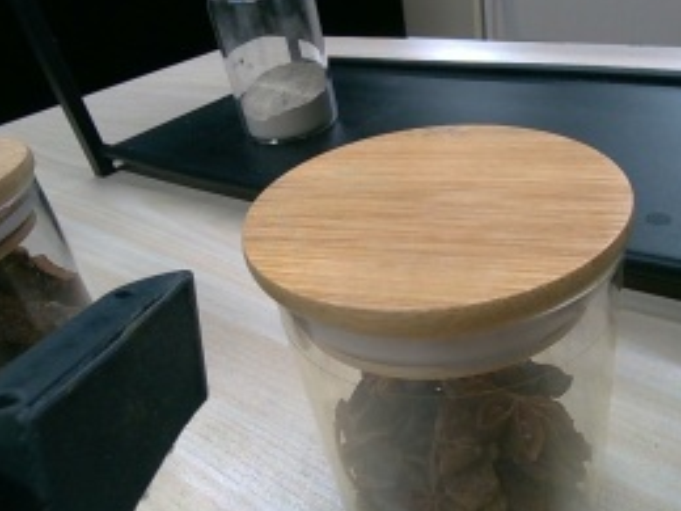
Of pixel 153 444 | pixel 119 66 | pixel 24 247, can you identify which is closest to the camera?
pixel 153 444

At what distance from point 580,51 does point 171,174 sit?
0.338 metres

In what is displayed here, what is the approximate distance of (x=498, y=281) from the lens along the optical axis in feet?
0.247

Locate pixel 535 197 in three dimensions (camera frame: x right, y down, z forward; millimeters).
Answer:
(33, -10, 92)

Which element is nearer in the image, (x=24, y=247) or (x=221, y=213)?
(x=24, y=247)

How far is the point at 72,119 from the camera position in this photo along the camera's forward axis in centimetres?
36.4

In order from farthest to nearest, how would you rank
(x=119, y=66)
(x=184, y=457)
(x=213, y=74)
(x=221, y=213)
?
(x=119, y=66) → (x=213, y=74) → (x=221, y=213) → (x=184, y=457)

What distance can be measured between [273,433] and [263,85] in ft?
0.711

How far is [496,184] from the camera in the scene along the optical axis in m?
0.098

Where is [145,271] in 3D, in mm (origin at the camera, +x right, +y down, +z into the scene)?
(-87, 7, 272)

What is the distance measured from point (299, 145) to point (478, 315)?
11.08 inches

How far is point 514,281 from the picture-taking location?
0.074 m

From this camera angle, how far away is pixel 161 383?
0.273 ft

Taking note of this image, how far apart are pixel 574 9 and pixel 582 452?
1.615 metres

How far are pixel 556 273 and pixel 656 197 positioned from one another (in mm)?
177

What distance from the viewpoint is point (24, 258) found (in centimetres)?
14.7

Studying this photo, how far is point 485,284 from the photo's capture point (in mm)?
75

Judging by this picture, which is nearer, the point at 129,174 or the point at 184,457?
the point at 184,457

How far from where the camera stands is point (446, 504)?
0.328 ft

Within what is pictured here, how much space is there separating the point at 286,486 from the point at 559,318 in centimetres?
10.5

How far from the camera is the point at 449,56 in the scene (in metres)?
0.489

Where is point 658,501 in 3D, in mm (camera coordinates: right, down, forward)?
(76, 59, 127)
